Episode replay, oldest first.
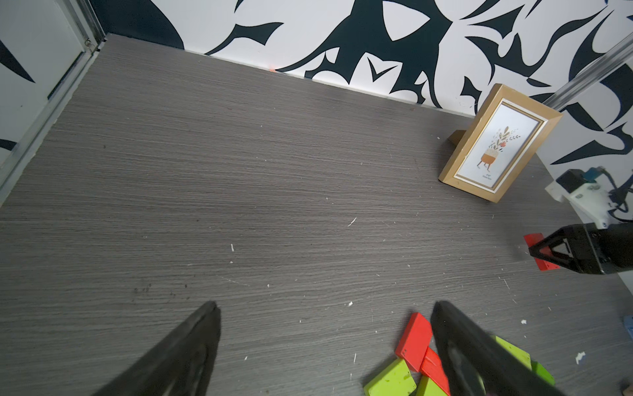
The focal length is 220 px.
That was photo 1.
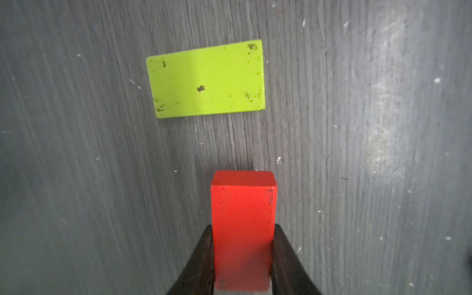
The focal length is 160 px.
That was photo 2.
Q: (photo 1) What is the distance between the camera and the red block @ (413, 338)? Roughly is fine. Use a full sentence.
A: The depth of the red block @ (413, 338) is 29 centimeters.
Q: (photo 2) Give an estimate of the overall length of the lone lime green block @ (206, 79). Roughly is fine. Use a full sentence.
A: The true length of the lone lime green block @ (206, 79), not its pixel size, is 6 centimeters.
